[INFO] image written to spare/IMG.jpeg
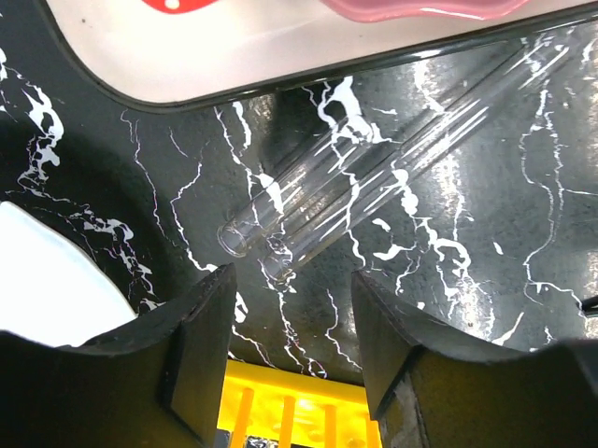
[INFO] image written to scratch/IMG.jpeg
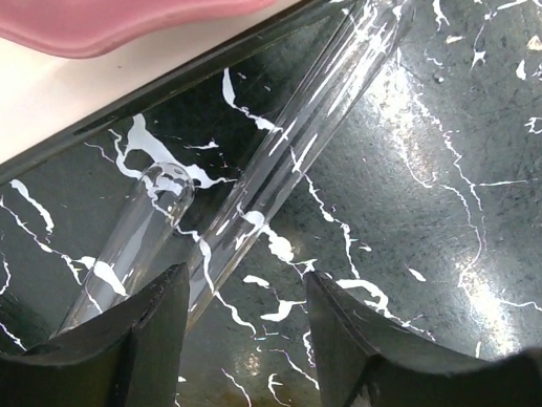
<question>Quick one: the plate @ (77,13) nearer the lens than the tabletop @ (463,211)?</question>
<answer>Yes.</answer>
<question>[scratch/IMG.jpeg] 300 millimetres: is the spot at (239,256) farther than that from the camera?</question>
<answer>No.</answer>
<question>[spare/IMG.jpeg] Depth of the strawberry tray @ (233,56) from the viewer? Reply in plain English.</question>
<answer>The depth of the strawberry tray @ (233,56) is 158 millimetres.</answer>
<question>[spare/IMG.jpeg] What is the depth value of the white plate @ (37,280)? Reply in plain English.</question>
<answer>The camera's distance to the white plate @ (37,280) comes out to 231 millimetres.</answer>
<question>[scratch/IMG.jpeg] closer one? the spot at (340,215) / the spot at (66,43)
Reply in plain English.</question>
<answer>Between the spot at (340,215) and the spot at (66,43), the one more in the foreground is the spot at (66,43).</answer>
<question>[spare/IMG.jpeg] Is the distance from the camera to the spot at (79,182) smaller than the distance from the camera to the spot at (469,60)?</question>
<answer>No.</answer>
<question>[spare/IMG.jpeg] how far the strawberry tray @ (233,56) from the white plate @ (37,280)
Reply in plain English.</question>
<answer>Straight-line distance, the strawberry tray @ (233,56) to the white plate @ (37,280): 191 millimetres.</answer>
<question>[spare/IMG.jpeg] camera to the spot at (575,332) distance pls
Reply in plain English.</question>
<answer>The range from the camera to the spot at (575,332) is 237 millimetres.</answer>
